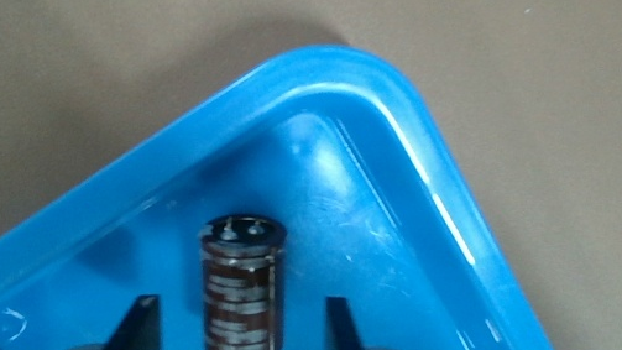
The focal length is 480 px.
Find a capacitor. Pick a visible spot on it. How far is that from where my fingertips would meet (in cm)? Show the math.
Where the fingertips would meet: at (241, 337), depth ≈ 16.4 cm
Capacitor: at (242, 286), depth ≈ 14.7 cm
Ahead = object depth - fingertip depth = 14.7 - 16.4 = -1.7 cm
Right of the fingertips ≈ 0.2 cm
Down from the fingertips ≈ -2.2 cm
Total distance = sqrt(ahead^2 + right^2 + down^2) = sqrt((-1.7)^2 + 0.2^2 + (-2.2)^2) = 2.8 cm
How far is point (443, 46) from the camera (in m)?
0.172
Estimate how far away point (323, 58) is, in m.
0.136
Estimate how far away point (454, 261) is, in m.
0.166
